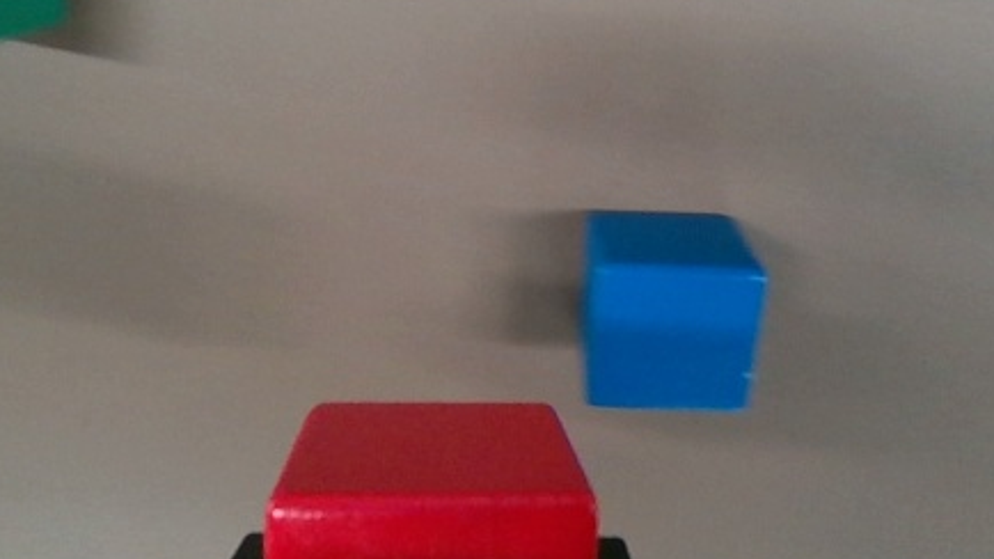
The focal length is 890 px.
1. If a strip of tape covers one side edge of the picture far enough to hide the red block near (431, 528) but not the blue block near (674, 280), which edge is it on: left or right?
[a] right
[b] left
[b] left
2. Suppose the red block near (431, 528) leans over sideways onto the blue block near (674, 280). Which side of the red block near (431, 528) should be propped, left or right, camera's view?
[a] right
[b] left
[a] right
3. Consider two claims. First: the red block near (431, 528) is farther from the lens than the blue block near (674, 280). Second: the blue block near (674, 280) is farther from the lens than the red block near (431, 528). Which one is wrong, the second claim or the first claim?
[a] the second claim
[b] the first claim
[b] the first claim
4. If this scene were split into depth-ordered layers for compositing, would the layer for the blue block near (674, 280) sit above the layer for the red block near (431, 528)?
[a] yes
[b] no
[b] no
